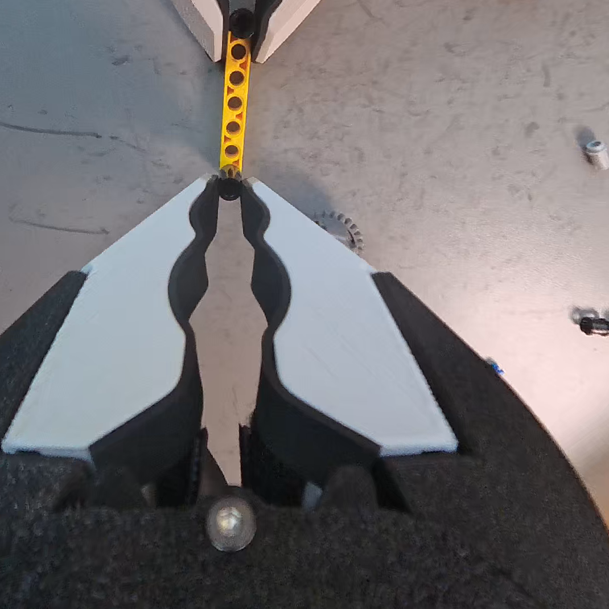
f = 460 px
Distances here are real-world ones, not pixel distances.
Distance (the point at x=123, y=45, the point at x=197, y=209): 0.070m
dist the point at x=286, y=212 to the point at x=567, y=289: 0.144m
the point at x=576, y=168 depth value: 0.177m
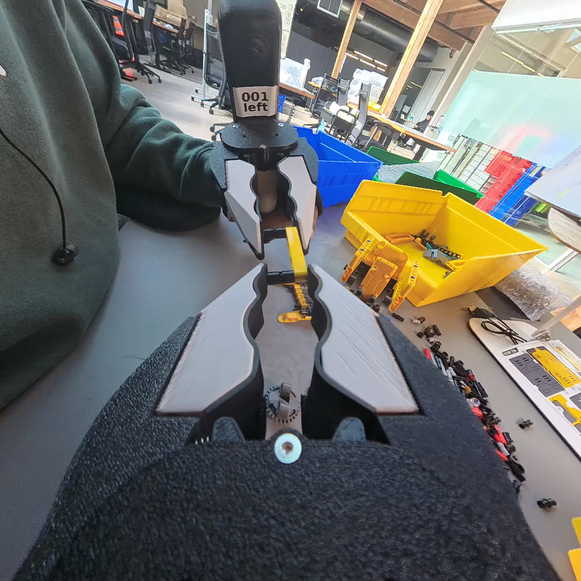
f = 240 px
Distance (the beam at x=295, y=251, the yellow built assembly at x=377, y=270): 0.144m
dist the point at x=258, y=420 to the point at x=547, y=261: 4.730m
the yellow built assembly at x=377, y=270 depth value: 0.266m
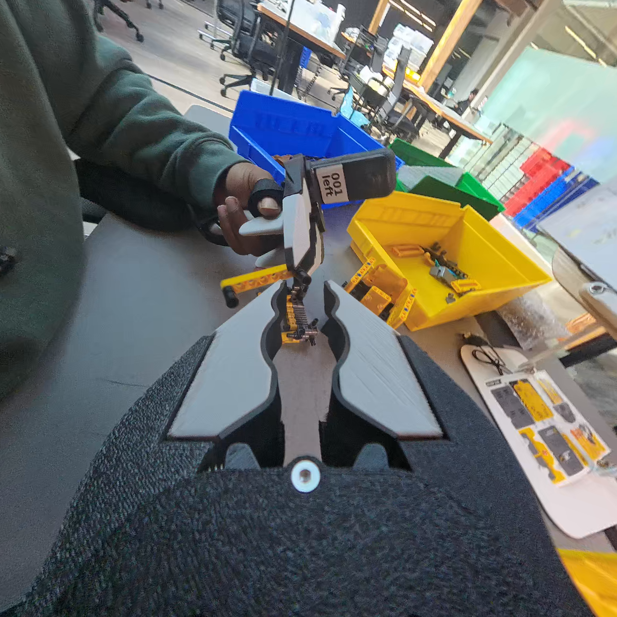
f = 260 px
Distance (the blue bin at x=283, y=130, the yellow bin at x=417, y=213): 0.325m
dist the instruction sheet at x=540, y=420 to the yellow beam at x=257, y=282: 0.415m
the yellow bin at x=417, y=213 depth value: 0.480m
